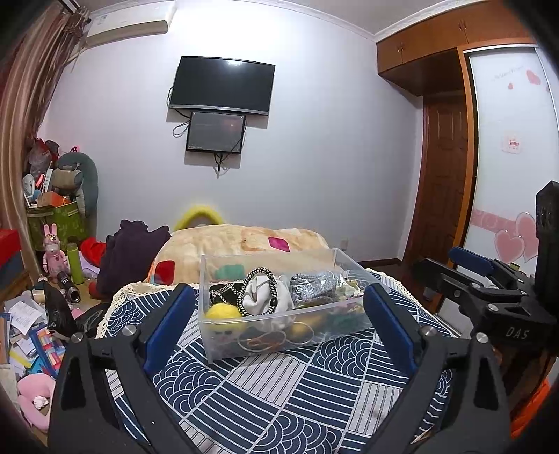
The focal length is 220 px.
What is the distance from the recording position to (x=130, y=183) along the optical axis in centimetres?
128.7

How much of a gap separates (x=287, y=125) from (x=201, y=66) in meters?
0.806

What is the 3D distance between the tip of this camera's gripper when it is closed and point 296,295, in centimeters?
15.4

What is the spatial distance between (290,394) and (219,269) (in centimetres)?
22.7

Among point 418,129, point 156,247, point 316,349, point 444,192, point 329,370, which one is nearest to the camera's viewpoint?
point 329,370

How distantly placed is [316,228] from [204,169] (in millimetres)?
1031

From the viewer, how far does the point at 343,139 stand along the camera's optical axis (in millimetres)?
1671

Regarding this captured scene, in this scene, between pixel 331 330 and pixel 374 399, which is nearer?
pixel 374 399

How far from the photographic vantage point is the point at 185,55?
1123mm

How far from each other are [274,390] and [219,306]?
11.4cm

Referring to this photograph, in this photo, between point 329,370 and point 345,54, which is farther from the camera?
point 345,54

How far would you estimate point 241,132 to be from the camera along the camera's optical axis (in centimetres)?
136.8

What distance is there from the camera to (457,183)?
1.468 meters

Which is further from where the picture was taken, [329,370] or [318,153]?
[318,153]

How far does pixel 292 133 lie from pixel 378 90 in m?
1.064

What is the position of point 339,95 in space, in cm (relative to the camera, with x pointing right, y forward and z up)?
(50.8, 154.8, 112.1)

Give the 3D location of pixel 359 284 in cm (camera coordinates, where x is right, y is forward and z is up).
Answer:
(13.2, 33.0, -9.7)

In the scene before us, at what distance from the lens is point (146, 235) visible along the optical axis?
2.397 feet

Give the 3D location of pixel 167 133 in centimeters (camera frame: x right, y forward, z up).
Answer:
(-79.8, 128.1, 65.9)

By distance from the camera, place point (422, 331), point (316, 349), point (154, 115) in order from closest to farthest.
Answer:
point (422, 331), point (316, 349), point (154, 115)

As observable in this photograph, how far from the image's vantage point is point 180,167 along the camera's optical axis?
4.522 ft

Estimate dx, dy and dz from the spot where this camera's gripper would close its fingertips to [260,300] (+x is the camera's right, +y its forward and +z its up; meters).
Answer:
(-0.022, 0.103, -0.050)

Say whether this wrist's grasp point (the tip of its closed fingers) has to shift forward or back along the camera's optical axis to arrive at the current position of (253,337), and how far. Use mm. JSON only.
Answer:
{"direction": "forward", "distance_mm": 89}

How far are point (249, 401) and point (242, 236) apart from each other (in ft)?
2.244

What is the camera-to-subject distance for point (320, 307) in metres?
0.233

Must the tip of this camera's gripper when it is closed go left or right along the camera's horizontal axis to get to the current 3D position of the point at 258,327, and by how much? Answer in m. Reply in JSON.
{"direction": "left", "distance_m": 0.023}

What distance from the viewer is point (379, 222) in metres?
2.028
